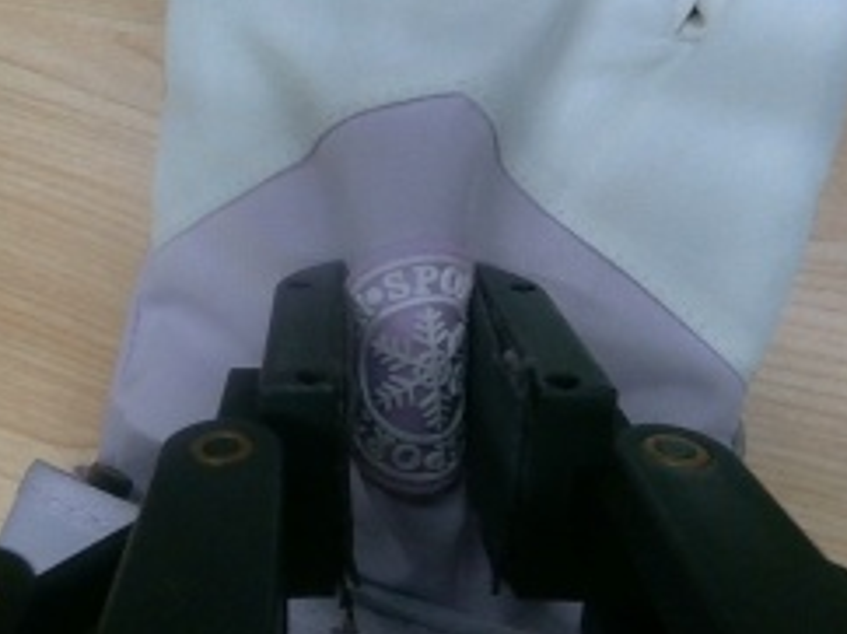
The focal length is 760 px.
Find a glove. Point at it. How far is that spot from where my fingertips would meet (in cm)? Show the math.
Where the fingertips would meet: at (388, 341), depth ≈ 11.2 cm
Glove: at (449, 141), depth ≈ 10.9 cm
Ahead = object depth − fingertip depth = 10.9 − 11.2 = -0.3 cm
Right of the fingertips ≈ 0.9 cm
Down from the fingertips ≈ -2.9 cm
Total distance = √(ahead² + right² + down²) = √((-0.3)² + 0.9² + (-2.9)²) = 3.1 cm
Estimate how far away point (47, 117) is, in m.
0.187
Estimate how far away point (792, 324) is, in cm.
15.9
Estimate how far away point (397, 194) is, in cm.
10.9
